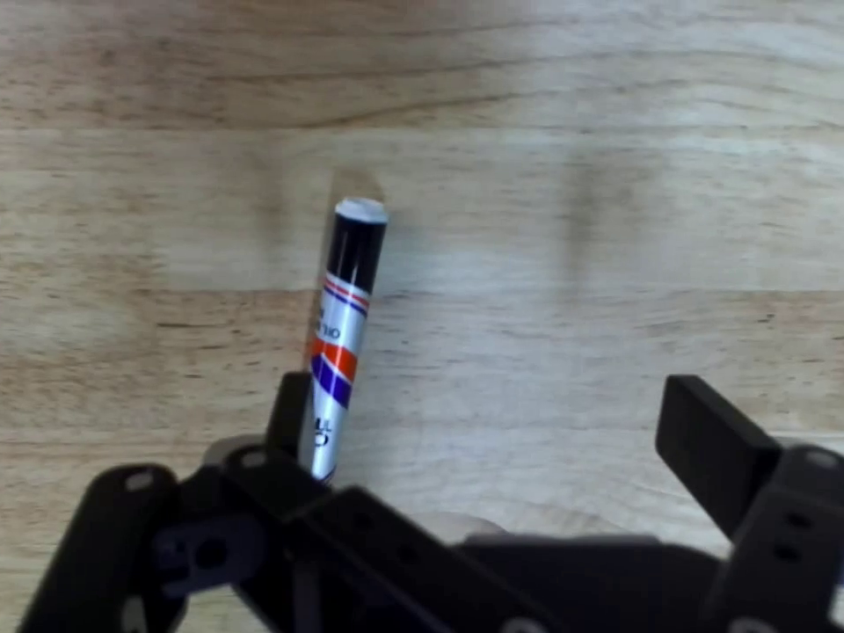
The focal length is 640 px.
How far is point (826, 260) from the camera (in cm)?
20.5
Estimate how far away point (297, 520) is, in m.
0.093
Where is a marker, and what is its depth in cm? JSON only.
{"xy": [360, 214], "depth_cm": 18.7}
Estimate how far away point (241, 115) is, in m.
0.191
